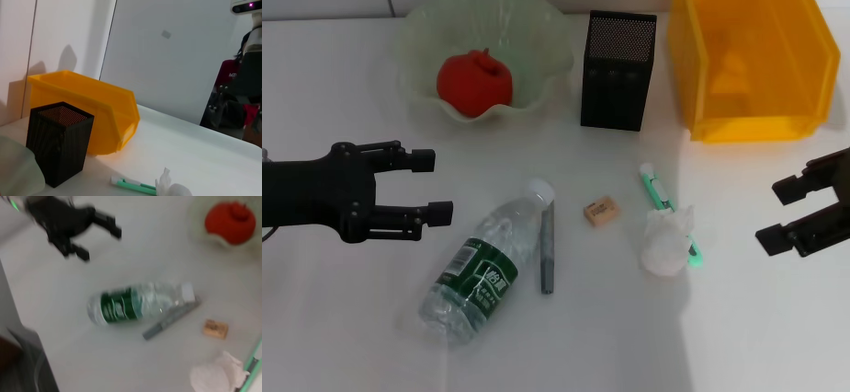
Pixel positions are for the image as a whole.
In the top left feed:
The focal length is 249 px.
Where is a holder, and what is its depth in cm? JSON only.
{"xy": [58, 141], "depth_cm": 36.7}
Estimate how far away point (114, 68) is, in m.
0.919
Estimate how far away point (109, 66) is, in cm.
92.1
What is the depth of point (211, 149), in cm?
68.5
